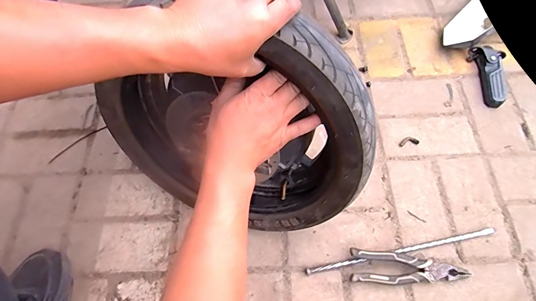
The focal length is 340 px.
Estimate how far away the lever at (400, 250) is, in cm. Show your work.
Edges: (305, 272), (495, 230)
Actual size across the view ~ 33.7 cm
Apparent size = sqrt((495 - 305)**2 + (272 - 230)**2) = 195 px
Depth = focal length * actual size / apparent size = 340 * 33.7 / 195 = 58.8 cm
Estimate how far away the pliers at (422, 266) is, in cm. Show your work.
Edges: (355, 258), (460, 267)
Actual size across the view ~ 17.7 cm
Apparent size = sqrt((460 - 355)**2 + (267 - 258)**2) = 105 px
Depth = focal length * actual size / apparent size = 340 * 17.7 / 105 = 57.3 cm
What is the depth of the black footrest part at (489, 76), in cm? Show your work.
Edges: (487, 45), (488, 107)
Actual size across the view ~ 13.7 cm
Apparent size = sqrt((488 - 487)**2 + (107 - 45)**2) = 62 px
Depth = focal length * actual size / apparent size = 340 * 13.7 / 62 = 75.1 cm
